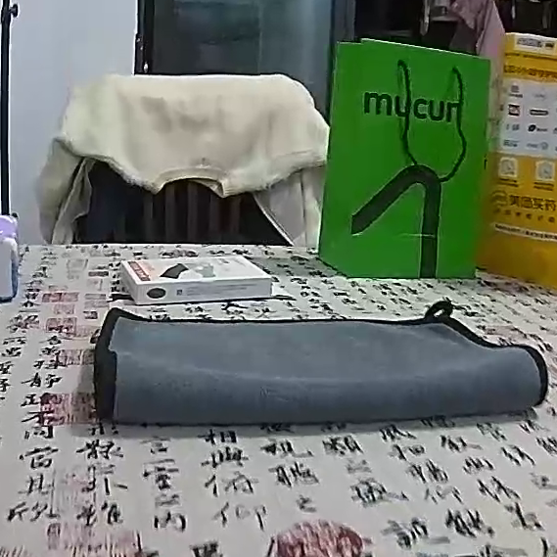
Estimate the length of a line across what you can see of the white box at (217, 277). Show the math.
Actual size: about 14.5 cm
Endpoints: (121, 282), (270, 275)
Size in the image = sqrt((270 - 121)^2 + (282 - 275)^2) = 149 px
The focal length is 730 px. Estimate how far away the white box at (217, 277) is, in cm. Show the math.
Depth = focal length * actual size / size in the image = 730 * 14.5 / 149 = 71.0 cm
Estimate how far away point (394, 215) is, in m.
0.804
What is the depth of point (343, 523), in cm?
34.0
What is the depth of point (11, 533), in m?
0.321
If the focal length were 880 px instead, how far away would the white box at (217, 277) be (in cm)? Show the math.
Depth = focal length * actual size / size in the image = 880 * 14.5 / 149 = 85.6 cm
